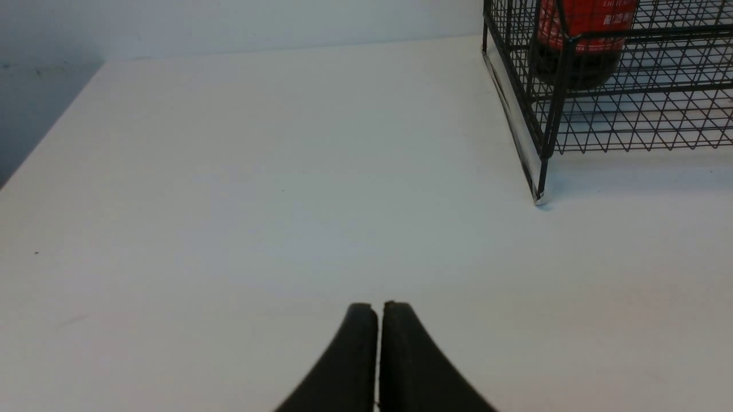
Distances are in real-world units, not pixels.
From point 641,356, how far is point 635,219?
105mm

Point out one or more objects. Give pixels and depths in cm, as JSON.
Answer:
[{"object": "red bottle", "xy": [592, 17], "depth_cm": 35.7}]

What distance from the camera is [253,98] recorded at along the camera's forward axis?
508 mm

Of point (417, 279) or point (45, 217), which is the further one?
point (45, 217)

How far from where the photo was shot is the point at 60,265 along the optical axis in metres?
0.343

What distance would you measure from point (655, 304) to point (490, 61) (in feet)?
1.049

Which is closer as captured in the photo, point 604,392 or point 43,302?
point 604,392

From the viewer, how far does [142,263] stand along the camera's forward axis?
0.342 meters

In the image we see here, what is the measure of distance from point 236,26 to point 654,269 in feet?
1.559

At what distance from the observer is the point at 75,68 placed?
594mm

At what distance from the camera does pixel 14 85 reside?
0.604 m

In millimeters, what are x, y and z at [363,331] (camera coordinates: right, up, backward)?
(-1, -23, -99)

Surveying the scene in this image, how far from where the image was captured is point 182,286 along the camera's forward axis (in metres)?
0.324

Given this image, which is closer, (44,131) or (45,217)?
(45,217)

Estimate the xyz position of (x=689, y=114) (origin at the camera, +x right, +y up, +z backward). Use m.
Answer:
(0.262, 0.080, -0.424)

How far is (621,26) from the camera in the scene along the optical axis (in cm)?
36.1

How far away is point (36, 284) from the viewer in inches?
13.04

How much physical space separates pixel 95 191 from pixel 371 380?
0.385m
